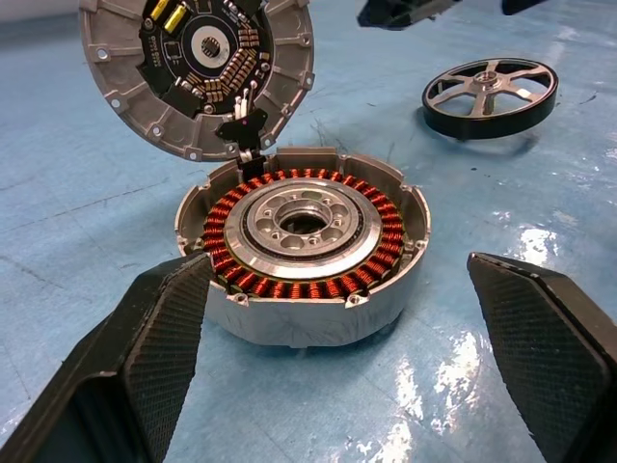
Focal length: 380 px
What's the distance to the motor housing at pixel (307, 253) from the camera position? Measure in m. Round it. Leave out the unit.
0.14

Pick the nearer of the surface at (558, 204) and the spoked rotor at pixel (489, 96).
surface at (558, 204)

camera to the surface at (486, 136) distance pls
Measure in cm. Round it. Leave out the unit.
25

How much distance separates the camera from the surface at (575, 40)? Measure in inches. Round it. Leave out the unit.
18

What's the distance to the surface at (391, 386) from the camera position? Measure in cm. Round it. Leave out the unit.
13

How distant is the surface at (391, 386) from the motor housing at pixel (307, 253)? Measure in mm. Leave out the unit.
55

